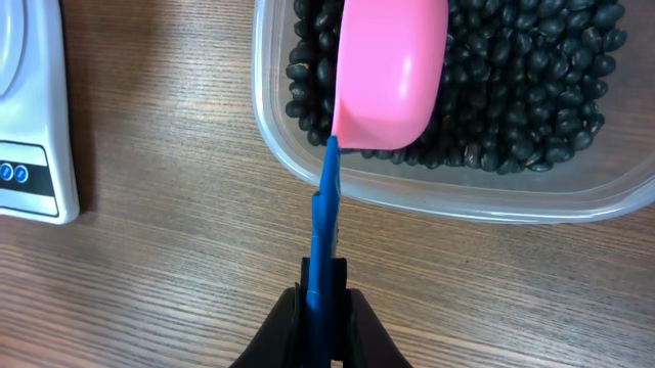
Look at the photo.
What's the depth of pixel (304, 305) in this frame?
~8.3cm
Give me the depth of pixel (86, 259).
~27.0cm
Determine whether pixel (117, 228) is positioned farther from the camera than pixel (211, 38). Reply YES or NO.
YES
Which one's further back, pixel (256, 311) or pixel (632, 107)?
pixel (256, 311)
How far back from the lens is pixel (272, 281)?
~23.3cm
